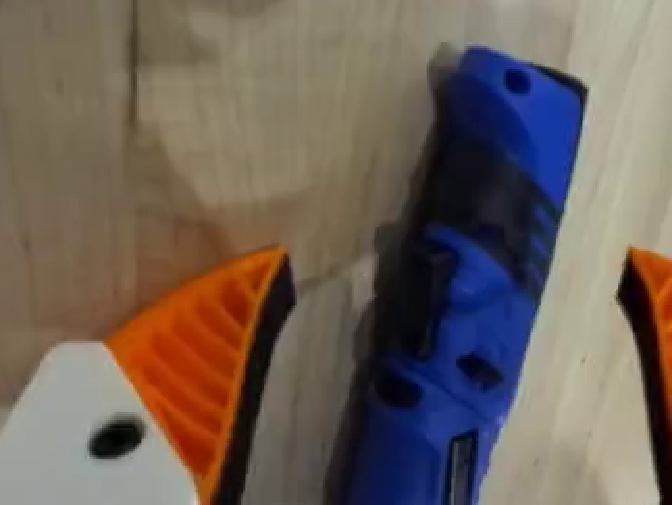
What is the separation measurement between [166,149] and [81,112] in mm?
20

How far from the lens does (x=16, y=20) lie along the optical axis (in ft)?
0.485

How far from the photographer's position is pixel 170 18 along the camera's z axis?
161mm

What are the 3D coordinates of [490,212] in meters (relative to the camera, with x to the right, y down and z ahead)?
(0.043, -0.011, 0.193)

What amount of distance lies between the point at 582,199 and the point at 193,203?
151 millimetres

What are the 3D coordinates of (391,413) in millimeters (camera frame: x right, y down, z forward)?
(16, 46, 202)

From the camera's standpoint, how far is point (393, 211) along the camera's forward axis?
0.707ft

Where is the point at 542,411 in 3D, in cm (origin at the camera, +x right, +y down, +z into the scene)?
(9.1, 7.1, 30.4)

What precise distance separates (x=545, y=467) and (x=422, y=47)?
0.219 meters

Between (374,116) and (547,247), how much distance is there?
6.2 cm

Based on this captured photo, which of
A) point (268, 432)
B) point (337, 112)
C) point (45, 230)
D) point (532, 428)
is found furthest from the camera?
point (532, 428)

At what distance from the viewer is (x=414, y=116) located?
0.673 ft

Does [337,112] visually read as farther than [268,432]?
No

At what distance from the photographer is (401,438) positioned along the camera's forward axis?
7.92 inches

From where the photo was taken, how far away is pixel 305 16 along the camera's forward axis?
0.579ft

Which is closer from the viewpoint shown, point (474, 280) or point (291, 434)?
point (474, 280)

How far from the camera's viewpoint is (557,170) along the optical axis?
0.636 feet

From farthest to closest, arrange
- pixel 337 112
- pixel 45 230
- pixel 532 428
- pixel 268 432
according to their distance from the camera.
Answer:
1. pixel 532 428
2. pixel 268 432
3. pixel 337 112
4. pixel 45 230

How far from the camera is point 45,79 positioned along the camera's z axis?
0.506 feet

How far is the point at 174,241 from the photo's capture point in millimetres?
183

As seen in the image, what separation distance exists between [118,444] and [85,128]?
68 mm

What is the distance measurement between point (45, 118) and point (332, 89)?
69 mm

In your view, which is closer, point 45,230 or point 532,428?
point 45,230
